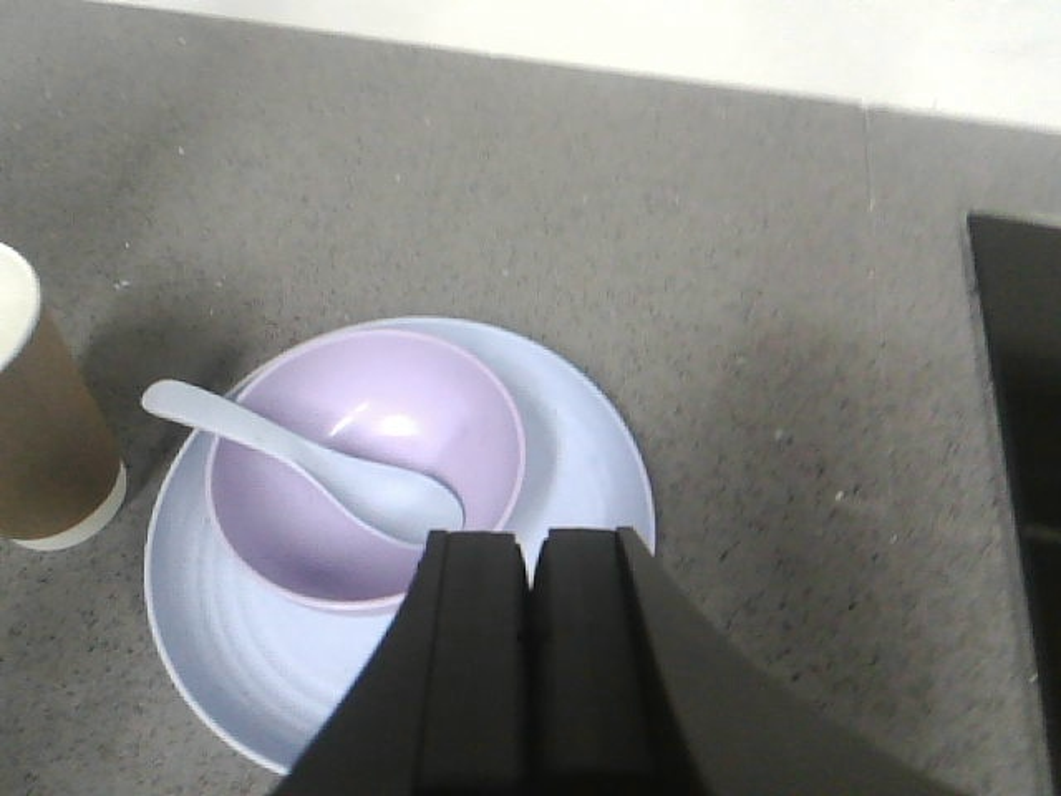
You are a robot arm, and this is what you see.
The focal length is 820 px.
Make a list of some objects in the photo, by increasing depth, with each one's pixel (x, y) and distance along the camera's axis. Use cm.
1. light blue plate: [264, 669], 33.9 cm
2. brown cup: [63, 475], 34.9 cm
3. purple bowl: [425, 403], 40.0 cm

